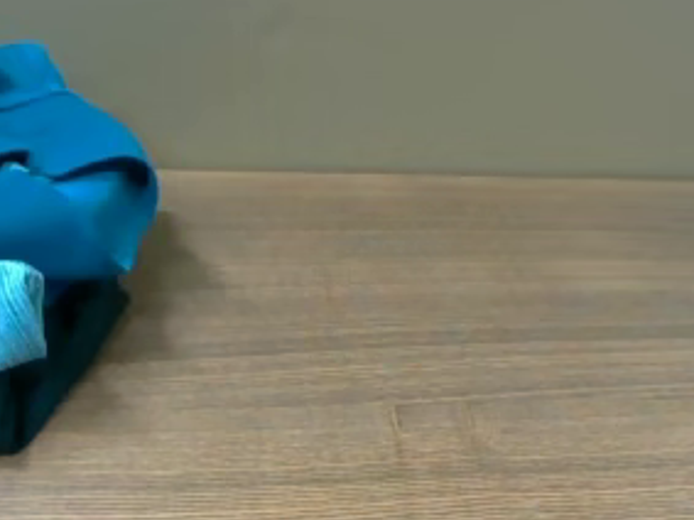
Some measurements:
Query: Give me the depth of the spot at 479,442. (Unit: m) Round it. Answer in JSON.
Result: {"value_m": 0.37}
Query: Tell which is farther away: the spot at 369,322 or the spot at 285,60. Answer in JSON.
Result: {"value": "spot at 285,60"}
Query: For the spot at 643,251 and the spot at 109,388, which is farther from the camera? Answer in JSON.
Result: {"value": "spot at 643,251"}
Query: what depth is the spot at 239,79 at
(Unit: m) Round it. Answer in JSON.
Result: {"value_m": 0.59}
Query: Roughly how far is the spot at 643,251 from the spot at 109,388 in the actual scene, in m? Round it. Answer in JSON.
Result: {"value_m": 0.36}
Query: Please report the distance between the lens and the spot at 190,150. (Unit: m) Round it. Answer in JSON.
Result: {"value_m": 0.61}
